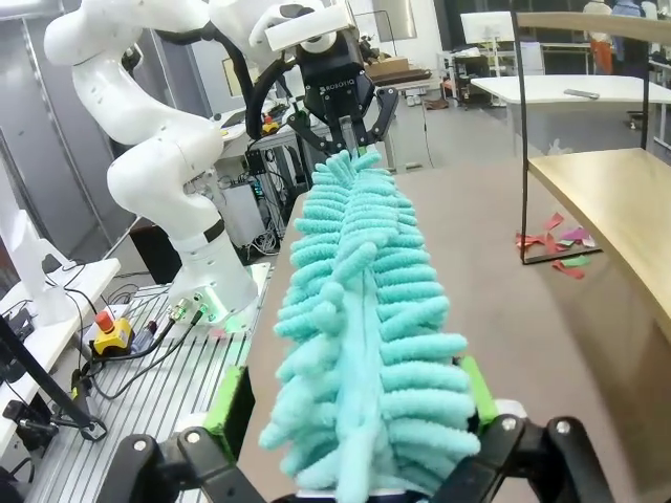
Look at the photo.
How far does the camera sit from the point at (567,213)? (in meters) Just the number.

0.578

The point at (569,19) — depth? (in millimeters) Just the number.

218

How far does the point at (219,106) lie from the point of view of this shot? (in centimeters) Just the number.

527.9

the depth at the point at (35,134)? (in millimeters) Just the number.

2257

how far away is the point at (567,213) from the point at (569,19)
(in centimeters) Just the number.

43.7

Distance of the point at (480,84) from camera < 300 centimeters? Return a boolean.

True

